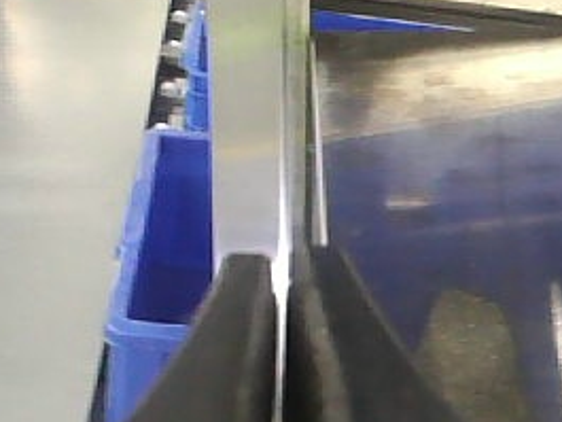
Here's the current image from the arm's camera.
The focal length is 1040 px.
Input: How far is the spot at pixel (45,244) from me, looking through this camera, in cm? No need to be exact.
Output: about 191 centimeters
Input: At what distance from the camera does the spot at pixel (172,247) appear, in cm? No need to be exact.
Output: about 113 centimeters
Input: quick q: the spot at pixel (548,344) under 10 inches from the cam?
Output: no
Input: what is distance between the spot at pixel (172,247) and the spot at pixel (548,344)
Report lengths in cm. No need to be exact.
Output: about 78 centimeters
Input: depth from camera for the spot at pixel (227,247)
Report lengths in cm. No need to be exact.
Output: about 71 centimeters
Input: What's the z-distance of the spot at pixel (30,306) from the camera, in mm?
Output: about 1756 millimeters
